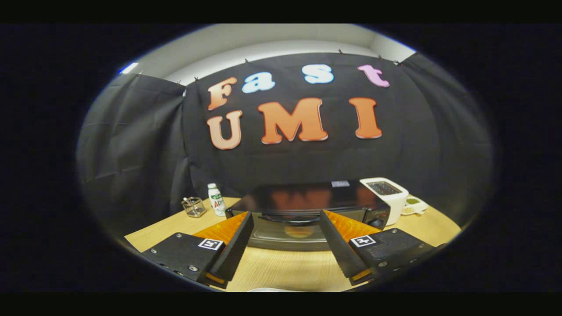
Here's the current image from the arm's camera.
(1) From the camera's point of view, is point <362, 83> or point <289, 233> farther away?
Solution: point <362, 83>
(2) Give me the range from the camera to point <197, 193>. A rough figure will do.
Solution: 39 in
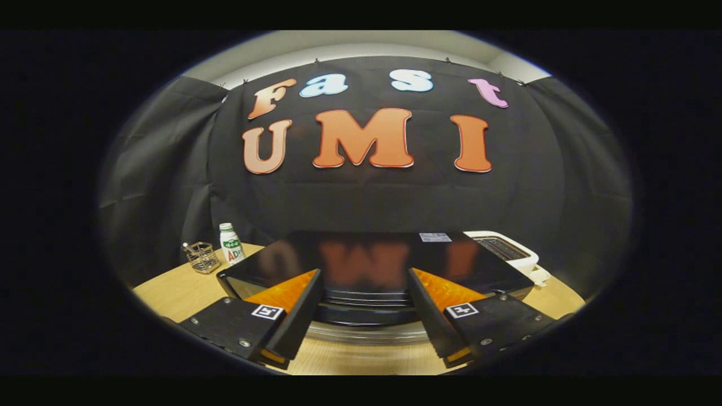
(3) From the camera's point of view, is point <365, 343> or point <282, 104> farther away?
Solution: point <282, 104>
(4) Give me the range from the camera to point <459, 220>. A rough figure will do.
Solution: 27 in
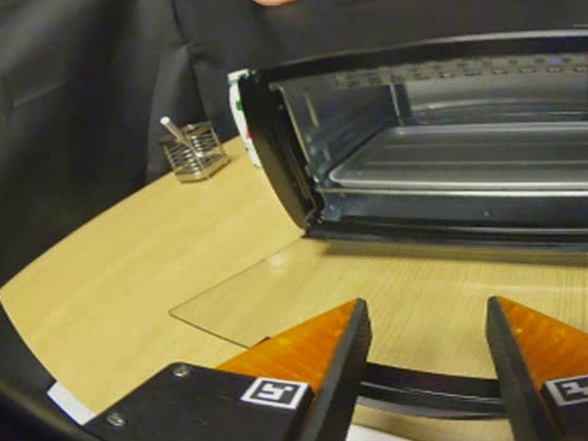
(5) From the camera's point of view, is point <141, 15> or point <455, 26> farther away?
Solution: point <141, 15>
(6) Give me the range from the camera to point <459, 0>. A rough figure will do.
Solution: 22 in
